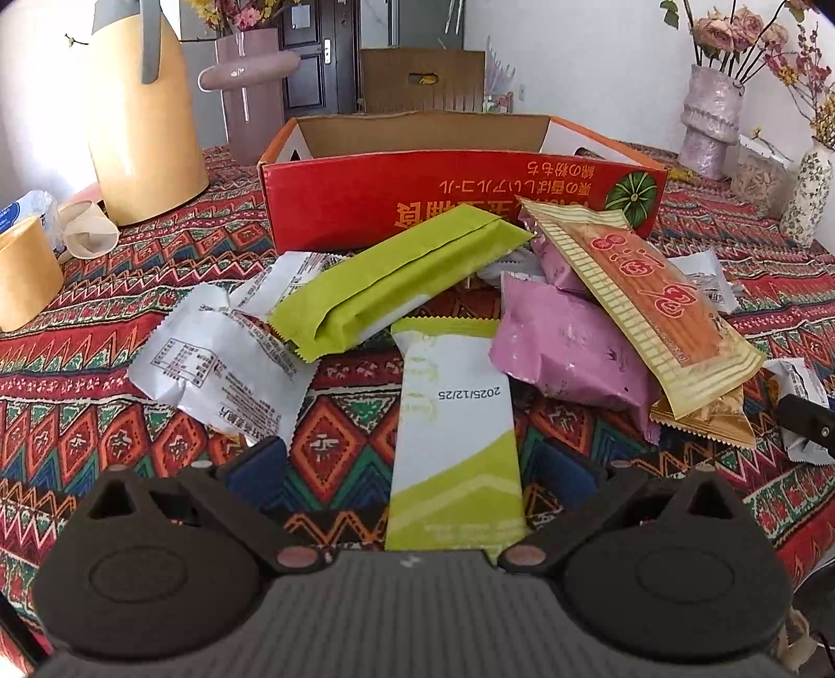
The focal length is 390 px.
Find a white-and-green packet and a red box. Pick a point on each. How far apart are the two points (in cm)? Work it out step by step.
White-and-green packet: pixel (454, 438), depth ≈ 13.2 cm
Red box: pixel (444, 193), depth ≈ 24.6 cm
Offset across the image ≈ 13.5 cm
Depth offset = 24.6 - 13.2 = 11.4 cm
Straight-line distance = √(offset across the image² + depth offset²) = √(13.5² + 11.4²) = 17.7 cm
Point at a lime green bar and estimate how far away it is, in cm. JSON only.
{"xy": [397, 271], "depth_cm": 18.4}
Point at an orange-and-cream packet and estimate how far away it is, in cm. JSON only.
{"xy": [647, 298], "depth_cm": 17.3}
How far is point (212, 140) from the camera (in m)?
2.406
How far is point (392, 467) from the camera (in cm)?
14.8
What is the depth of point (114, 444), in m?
0.144
